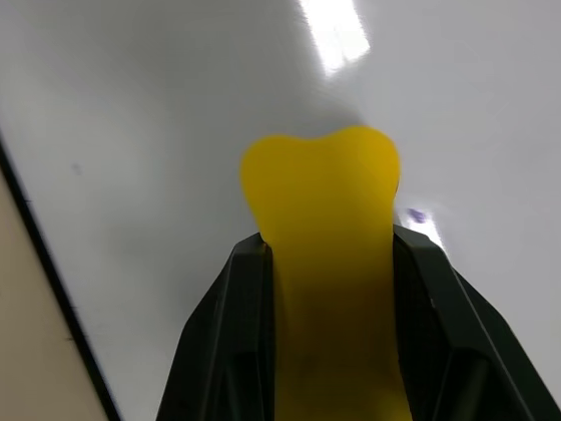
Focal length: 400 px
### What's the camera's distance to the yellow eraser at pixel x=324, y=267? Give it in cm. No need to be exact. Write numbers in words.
eight centimetres

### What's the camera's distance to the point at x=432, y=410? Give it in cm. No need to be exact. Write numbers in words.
seven centimetres

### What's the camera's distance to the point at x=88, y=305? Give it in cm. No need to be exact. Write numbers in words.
twelve centimetres

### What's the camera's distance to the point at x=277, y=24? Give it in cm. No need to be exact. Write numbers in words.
ten centimetres

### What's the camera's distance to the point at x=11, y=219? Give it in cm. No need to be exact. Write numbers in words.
twelve centimetres

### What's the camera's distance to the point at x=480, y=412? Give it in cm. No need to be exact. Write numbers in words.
six centimetres

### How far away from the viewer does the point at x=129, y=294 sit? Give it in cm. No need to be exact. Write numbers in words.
twelve centimetres

